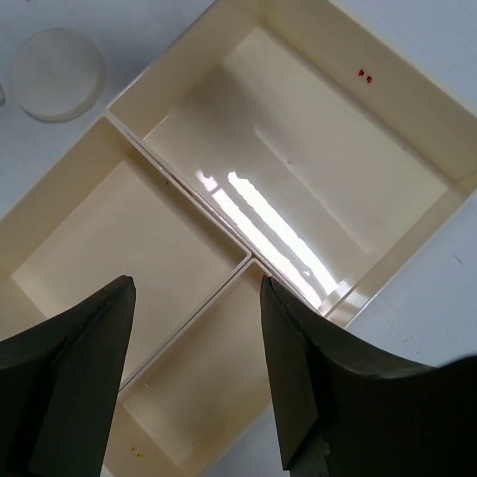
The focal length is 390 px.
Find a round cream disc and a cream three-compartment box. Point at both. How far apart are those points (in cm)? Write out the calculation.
Round cream disc: at (58, 64), depth ~ 36.2 cm
Cream three-compartment box: at (280, 147), depth ~ 33.1 cm
Gap across the image ~ 21.8 cm
Depth gap = 36.2 - 33.1 = 3.1 cm
Straight-line distance = sqrt(gap across the image**2 + depth gap**2) = sqrt(21.8**2 + 3.1**2) = 22.0 cm
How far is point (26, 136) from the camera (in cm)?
36.3
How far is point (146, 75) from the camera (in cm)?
28.0
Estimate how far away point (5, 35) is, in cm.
38.0
